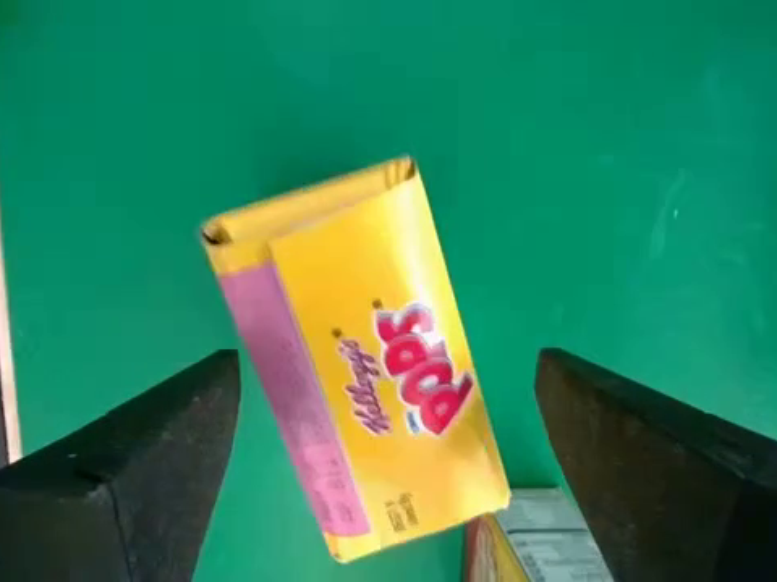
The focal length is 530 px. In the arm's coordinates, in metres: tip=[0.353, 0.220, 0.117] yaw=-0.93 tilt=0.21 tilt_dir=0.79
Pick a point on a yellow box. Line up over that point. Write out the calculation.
Yellow box: at (327, 261)
Spot straight below the gripper: (405, 377)
Offset right in the picture ≈ -0.016 m
Offset up in the picture ≈ 0.024 m
Picture right, in the arm's axes = (cos(yaw), sin(yaw)) = (cos(-0.93), sin(-0.93)) = (0.598, -0.802)
Picture up, in the arm's axes = (-sin(yaw), cos(yaw)) = (0.802, 0.598)
Move = offset right × picture right + offset up × picture up = -0.016 × (0.598, -0.802) + 0.024 × (0.802, 0.598) = (0.010, 0.027) m
Goal = tip + move = (0.353, 0.220) + (0.010, 0.027) = (0.363, 0.247) m
Length of the move = √(0.010² + 0.027²) = 0.029 m
Lined up already (within 0.02 m)? 0.029 ≥ 0.02, so no
